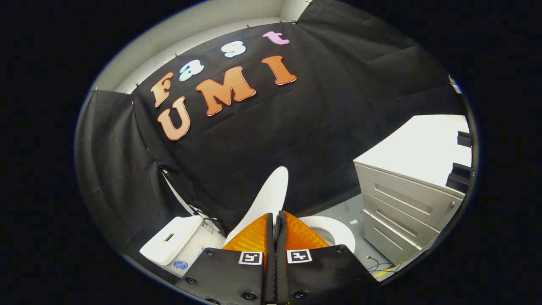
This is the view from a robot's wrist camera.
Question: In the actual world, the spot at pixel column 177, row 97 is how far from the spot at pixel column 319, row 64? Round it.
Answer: around 115 centimeters

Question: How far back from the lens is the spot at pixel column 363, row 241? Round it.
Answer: around 59 centimeters

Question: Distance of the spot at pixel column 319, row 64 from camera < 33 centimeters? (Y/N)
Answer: N

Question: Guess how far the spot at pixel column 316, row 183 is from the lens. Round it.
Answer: around 103 centimeters

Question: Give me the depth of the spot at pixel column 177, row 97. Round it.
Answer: around 80 centimeters

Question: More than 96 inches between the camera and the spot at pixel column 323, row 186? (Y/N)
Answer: N

